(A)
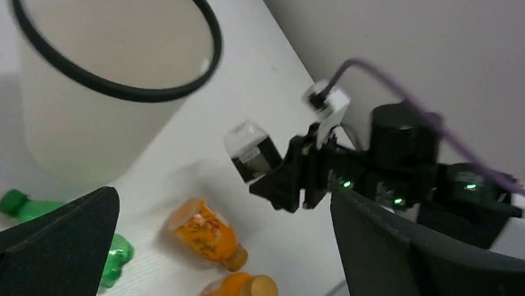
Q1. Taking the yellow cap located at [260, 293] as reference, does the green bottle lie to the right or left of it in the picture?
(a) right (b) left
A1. (b) left

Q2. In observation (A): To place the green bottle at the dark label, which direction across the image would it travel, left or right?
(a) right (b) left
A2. (a) right

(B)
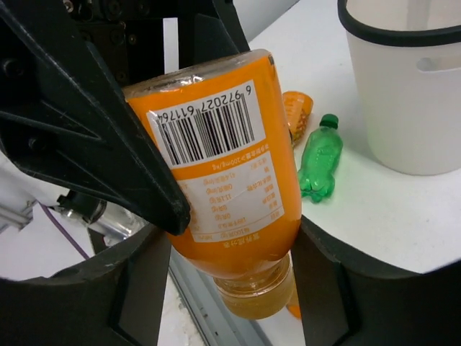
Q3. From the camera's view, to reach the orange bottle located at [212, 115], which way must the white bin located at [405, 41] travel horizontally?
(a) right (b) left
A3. (b) left

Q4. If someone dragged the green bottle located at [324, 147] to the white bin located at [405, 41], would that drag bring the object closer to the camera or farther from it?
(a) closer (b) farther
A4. (a) closer

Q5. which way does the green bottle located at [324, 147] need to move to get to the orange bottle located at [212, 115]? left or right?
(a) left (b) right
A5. (a) left

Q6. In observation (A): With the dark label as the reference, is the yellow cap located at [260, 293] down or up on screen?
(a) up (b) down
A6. (b) down

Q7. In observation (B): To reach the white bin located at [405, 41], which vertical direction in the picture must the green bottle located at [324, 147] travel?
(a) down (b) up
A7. (b) up

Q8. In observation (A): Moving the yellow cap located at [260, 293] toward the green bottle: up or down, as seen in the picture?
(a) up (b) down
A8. (a) up

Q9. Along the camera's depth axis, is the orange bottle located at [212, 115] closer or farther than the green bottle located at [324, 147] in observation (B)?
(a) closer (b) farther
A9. (a) closer

